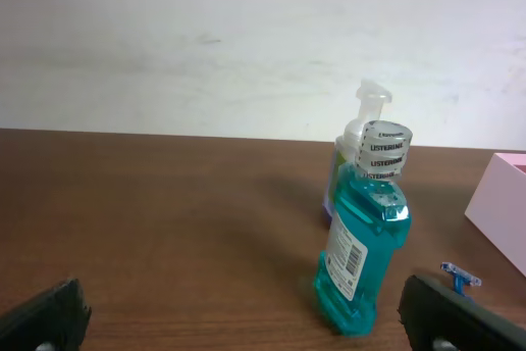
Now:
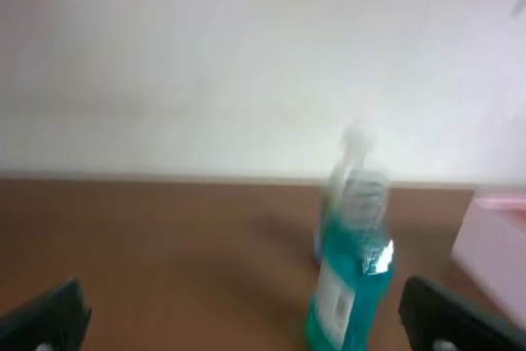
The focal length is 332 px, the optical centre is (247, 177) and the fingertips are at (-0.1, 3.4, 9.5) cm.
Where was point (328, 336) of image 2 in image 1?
[338, 291]
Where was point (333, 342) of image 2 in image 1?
[343, 297]
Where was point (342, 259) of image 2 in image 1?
[356, 212]
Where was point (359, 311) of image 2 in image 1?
[372, 265]
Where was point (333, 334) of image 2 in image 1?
[344, 289]
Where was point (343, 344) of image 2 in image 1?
[353, 299]
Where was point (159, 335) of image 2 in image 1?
[166, 291]
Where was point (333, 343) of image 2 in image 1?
[343, 298]
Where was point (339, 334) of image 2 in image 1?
[350, 289]
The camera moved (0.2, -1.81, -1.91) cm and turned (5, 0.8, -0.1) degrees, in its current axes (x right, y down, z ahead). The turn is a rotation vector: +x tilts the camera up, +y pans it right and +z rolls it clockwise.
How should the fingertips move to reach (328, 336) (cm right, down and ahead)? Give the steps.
Match in image 1: (338, 291)
Lens distortion: small
With the camera's turn undone = (338, 291) rotated by (-5, -0.8, 0.1) degrees = (336, 324)
Disparity in y = 324 - 336 = -12 px
Pixels from centre = 324 - 177 = 147 px
Depth = (focal length * move down - pixels from centre * move ahead) / disparity = (332 * (-1.81) - 147 * (-1.91)) / (-12) = (-600.92 - (-280.77)) / (-12) = -320.15 / (-12) = 26.7 cm
Right of the camera = (x - centre x) * depth / focal length = (328 - 247) * 26.7 / 332 = 6.5 cm
Down from the camera = (y - centre y) * depth / focal length = (336 - 177) * 26.7 / 332 = 12.8 cm
From the fingertips = (right, down, depth) - fingertips = (6.5, 12.8, 26.7) - (-0.1, 3.4, 9.5) = (6.6, 9.4, 17.2) cm
Would the fingertips close on that exact spot? no
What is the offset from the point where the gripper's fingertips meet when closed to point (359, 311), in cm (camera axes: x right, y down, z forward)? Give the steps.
Match in image 1: (372, 265)
Lens distortion: small
With the camera's turn undone = (372, 265) rotated by (-5, -0.8, 0.1) degrees = (370, 296)
Disparity in y = 296 - 311 = -15 px
Pixels from centre = 296 - 177 = 119 px
Depth = (focal length * move down - pixels from centre * move ahead) / disparity = (332 * (-1.81) - 119 * (-1.91)) / (-15) = (-600.92 - (-227.29)) / (-15) = -373.63 / (-15) = 24.9 cm
Right of the camera: about 8.4 cm
Down from the camera: about 10.2 cm
From the fingertips = (right, down, depth) - fingertips = (8.4, 10.2, 24.9) - (-0.1, 3.4, 9.5) = (8.5, 6.8, 15.4) cm
Would the fingertips close on that exact spot? no
